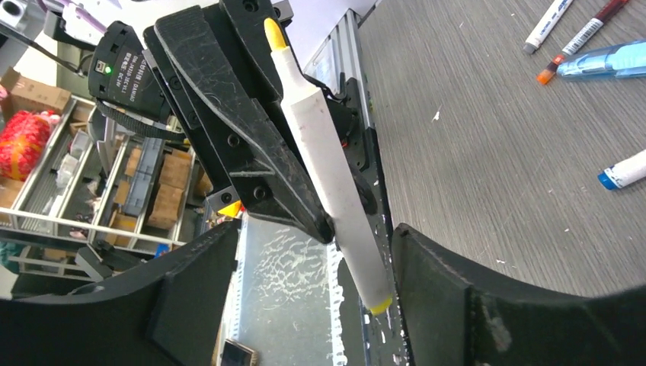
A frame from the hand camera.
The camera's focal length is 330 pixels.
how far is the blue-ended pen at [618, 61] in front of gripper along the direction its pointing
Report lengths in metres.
Roughly 0.144 m.
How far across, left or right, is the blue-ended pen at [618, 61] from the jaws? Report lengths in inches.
Right 8.9 in.
